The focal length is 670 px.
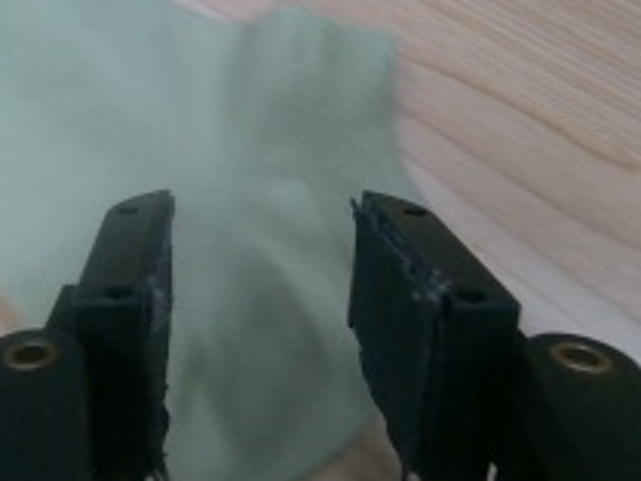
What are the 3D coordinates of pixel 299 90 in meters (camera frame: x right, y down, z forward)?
(-0.005, -0.033, 0.145)

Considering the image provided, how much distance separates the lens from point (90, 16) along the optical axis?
0.484ft

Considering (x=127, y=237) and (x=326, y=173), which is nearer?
(x=127, y=237)

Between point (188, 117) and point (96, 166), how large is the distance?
0.022 metres

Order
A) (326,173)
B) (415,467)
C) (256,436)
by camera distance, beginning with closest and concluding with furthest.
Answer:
(415,467), (256,436), (326,173)

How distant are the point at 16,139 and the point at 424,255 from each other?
0.316ft

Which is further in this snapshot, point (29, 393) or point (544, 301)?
point (544, 301)

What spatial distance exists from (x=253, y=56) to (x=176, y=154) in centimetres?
2.9

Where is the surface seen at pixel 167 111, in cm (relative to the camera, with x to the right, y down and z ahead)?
(-3.3, -2.8, 14.1)

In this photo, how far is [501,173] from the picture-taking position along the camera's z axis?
14.3cm

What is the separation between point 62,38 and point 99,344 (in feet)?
0.332

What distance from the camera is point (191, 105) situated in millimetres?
141

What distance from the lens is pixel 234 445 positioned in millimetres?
118

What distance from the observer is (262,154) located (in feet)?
0.456

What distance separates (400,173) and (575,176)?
0.114ft

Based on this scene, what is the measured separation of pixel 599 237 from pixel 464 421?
75mm

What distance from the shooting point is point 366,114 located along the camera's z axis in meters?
0.145

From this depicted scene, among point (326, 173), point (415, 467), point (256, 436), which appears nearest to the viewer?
point (415, 467)

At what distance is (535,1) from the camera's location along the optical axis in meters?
0.160

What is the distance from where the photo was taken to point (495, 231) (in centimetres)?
13.8

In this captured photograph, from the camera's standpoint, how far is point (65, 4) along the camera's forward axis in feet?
0.486

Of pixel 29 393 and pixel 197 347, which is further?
pixel 197 347

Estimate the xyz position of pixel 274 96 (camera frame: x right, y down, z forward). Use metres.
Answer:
(-0.010, -0.031, 0.144)
